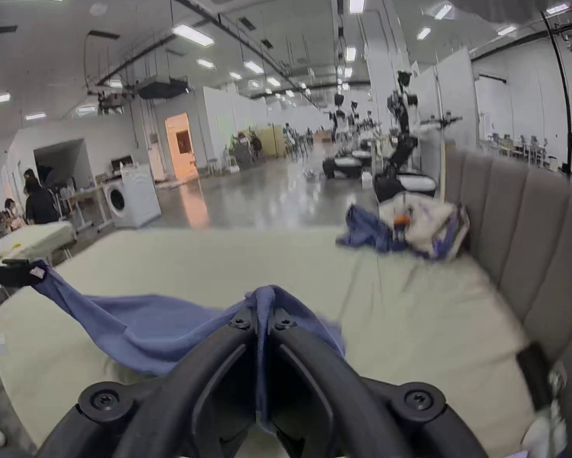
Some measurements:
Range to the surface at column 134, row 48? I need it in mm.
Looks like 4257 mm.
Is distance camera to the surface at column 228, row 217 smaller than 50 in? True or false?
False
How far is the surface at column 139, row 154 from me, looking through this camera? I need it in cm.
It's about 656.9 cm away.
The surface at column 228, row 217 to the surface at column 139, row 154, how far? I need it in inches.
approx 254.7 in
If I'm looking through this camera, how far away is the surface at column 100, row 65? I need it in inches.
Somewhere near 164.1 in.
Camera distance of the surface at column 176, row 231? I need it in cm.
The camera is 114.6 cm from the surface at column 176, row 231.
